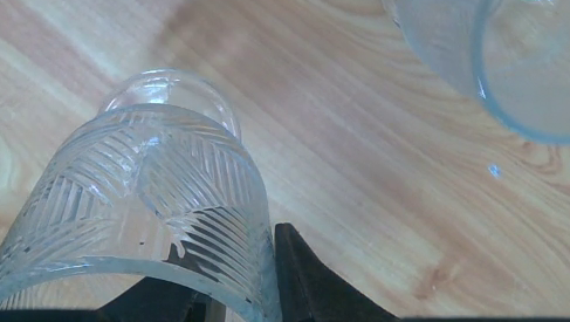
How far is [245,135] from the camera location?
0.862ft

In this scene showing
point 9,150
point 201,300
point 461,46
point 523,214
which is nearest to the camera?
point 201,300

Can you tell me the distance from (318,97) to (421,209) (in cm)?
9.2

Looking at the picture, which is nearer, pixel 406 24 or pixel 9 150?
pixel 406 24

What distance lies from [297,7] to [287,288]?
0.560 feet

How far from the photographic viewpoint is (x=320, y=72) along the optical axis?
252 millimetres

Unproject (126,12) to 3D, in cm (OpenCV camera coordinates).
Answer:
(-7.3, -6.9, 22.9)

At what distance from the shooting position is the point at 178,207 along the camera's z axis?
106 mm

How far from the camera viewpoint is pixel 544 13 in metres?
0.25

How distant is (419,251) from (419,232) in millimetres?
14

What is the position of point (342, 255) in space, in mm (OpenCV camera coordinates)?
(33, 56, 303)

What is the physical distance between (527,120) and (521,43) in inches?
4.91

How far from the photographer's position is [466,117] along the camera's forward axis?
0.27 metres

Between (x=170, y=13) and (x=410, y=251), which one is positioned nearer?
(x=170, y=13)

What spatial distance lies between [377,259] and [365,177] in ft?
0.19

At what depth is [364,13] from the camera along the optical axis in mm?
242

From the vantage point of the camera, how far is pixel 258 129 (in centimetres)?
26.2

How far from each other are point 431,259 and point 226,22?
185 mm

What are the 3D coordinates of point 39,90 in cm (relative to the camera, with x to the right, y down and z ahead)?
(-12.1, -3.5, 24.1)

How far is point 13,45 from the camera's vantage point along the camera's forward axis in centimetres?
23.0

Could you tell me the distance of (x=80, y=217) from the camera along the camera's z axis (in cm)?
10.0

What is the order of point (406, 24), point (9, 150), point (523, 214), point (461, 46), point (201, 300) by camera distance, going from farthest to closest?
point (523, 214) → point (9, 150) → point (406, 24) → point (461, 46) → point (201, 300)
